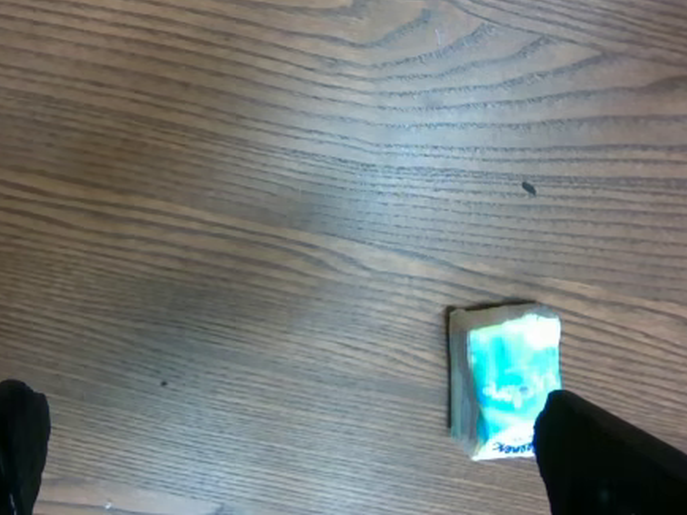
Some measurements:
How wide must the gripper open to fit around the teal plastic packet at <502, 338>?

5.1 cm.

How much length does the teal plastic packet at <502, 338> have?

7.5 cm.

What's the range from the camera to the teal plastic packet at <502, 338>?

24.9 cm.

